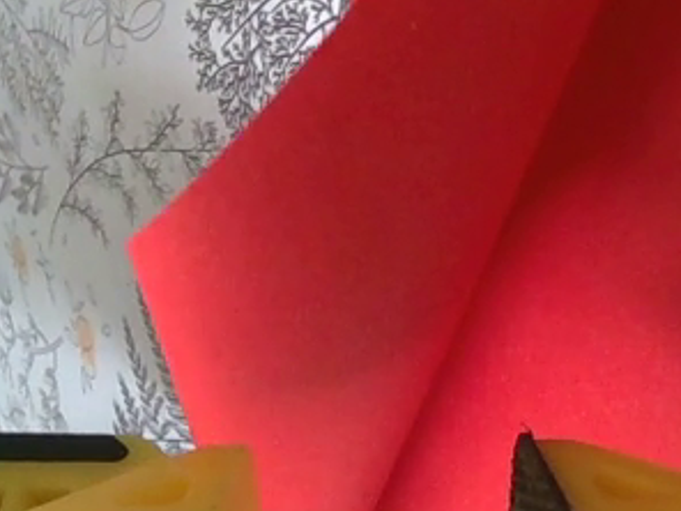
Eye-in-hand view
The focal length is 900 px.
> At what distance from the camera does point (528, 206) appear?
Its depth is about 12.1 cm.
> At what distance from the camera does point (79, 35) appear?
Its depth is about 24.3 cm.
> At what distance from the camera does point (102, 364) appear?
Its depth is about 28.2 cm.
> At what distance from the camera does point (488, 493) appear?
Its depth is about 13.9 cm.
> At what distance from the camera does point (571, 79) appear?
Its depth is about 11.1 cm.
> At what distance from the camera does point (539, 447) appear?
Its depth is about 8.8 cm.
